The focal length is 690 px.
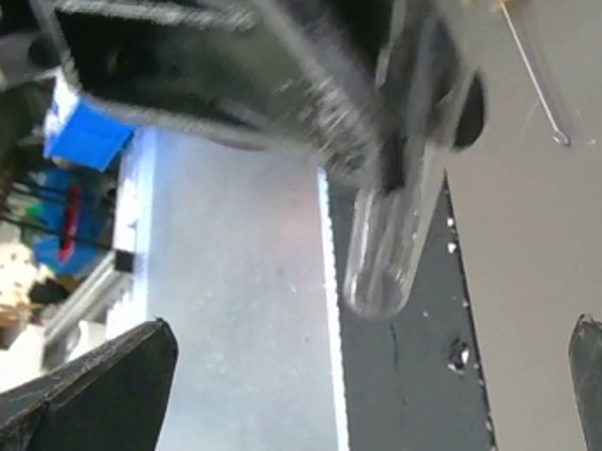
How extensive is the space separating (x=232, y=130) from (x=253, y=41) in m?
0.020

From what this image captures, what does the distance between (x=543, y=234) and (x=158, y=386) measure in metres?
0.268

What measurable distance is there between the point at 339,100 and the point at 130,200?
2.841 feet

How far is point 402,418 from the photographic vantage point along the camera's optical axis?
0.407m

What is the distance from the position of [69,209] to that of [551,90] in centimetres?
316.0

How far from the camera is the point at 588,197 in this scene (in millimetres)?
336

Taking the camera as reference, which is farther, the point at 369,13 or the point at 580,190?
the point at 580,190

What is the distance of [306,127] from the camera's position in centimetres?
12.1

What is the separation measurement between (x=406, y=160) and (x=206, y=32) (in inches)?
1.87

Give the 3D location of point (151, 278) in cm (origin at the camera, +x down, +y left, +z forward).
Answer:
(6.1, 16.8, 81.3)

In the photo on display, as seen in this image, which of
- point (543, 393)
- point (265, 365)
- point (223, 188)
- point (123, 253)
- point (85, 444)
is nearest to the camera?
point (85, 444)

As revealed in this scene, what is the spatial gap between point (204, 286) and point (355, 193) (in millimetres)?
241

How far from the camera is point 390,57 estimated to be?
0.116 m

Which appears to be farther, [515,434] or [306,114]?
[515,434]

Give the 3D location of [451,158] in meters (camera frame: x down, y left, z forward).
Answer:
(-0.043, -0.097, 0.433)

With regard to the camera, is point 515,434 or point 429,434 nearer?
point 515,434

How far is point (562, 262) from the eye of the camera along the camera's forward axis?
0.340 meters

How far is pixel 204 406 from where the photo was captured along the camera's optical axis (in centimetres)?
62.4

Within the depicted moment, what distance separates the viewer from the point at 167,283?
769 millimetres

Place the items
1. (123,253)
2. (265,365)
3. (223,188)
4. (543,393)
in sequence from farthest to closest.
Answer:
(123,253) → (223,188) → (265,365) → (543,393)

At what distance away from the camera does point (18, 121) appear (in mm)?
3077

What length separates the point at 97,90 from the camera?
0.501 ft

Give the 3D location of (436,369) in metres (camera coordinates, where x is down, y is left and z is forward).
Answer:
(0.084, -0.079, 0.395)
